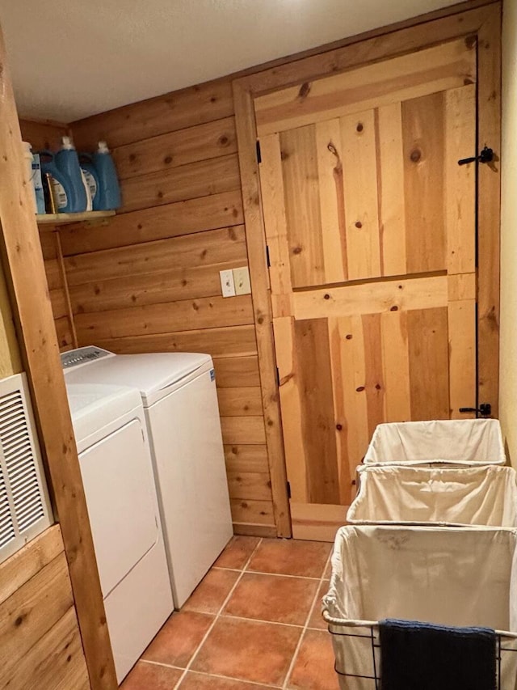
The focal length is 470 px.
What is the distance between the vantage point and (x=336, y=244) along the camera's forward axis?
208 centimetres

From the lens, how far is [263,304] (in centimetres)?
224

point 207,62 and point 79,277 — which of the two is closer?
point 207,62

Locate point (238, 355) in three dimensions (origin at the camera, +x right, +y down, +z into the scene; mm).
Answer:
(-98, 52, 2352)

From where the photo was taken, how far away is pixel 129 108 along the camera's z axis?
7.48ft

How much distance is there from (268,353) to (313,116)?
106 cm

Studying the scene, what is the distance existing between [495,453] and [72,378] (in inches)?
69.3

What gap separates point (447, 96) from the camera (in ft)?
5.94

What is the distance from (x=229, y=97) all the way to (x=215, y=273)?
79 centimetres

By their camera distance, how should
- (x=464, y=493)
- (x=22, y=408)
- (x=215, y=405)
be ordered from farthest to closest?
(x=215, y=405) → (x=464, y=493) → (x=22, y=408)

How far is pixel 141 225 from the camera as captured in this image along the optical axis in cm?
238

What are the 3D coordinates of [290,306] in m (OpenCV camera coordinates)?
(0.15, -0.18, 2.20)

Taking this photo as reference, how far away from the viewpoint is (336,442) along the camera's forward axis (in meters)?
2.27

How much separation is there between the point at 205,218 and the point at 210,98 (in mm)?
528

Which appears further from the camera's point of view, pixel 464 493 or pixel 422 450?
pixel 422 450

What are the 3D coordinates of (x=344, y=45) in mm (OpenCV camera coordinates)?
(344, -1197, 1894)

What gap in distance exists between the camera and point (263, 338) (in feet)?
7.47

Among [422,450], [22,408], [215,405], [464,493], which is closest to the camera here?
[22,408]

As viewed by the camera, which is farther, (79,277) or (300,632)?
(79,277)

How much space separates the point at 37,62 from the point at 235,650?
91.6 inches

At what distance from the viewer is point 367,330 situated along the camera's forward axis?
2111mm

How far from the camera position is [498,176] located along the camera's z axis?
180cm

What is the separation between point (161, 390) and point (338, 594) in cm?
107
